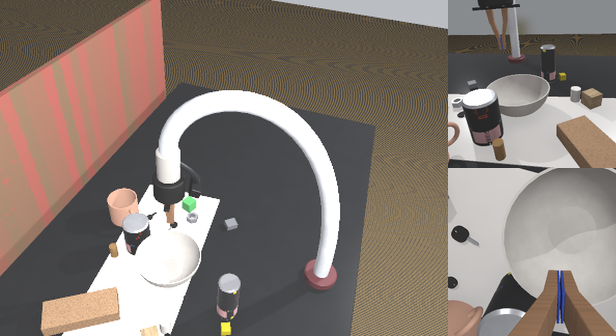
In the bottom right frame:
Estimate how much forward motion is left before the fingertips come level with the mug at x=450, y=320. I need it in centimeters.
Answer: Approx. 13.2 centimeters
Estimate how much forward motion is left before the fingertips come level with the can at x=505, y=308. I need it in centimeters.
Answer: Approx. 7.3 centimeters
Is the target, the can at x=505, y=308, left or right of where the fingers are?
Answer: Left
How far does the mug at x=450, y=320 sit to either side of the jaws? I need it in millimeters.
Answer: Left 154 millimeters
